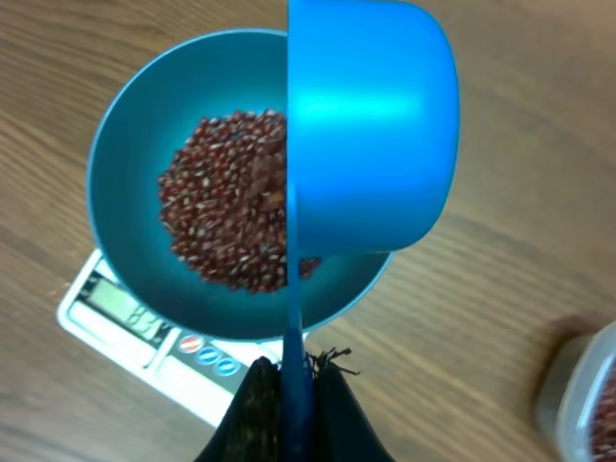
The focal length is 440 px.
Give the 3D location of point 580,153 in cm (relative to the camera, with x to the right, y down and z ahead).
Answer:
(22.0, -6.2, 34.8)

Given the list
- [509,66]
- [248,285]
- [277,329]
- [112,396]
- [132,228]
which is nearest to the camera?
[277,329]

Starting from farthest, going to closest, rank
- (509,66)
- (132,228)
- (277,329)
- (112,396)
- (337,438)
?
1. (509,66)
2. (112,396)
3. (132,228)
4. (277,329)
5. (337,438)

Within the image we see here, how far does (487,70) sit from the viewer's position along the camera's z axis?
353 millimetres

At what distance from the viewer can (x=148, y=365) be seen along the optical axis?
294 millimetres

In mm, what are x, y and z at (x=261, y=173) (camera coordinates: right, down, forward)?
(-30, -37, 278)

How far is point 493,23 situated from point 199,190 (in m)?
0.281

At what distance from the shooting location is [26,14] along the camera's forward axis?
0.337 meters

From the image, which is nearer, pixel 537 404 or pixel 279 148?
pixel 279 148

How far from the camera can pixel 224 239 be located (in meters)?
0.272

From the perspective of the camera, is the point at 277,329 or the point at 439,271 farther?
the point at 439,271

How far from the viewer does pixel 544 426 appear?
12.02 inches

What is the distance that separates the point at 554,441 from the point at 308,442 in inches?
11.55

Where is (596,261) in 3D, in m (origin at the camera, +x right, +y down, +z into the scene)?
(0.225, 0.024, 0.337)

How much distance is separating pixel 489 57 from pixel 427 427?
29.5cm

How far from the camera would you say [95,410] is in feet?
0.988

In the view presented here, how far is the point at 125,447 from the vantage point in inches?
11.78

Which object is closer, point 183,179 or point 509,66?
point 183,179

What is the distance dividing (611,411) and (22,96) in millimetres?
474

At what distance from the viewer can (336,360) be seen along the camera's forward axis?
1.037 ft

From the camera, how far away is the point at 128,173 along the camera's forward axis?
0.821 ft

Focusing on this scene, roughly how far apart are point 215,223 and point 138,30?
18.5 cm

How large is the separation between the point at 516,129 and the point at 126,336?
33.2cm
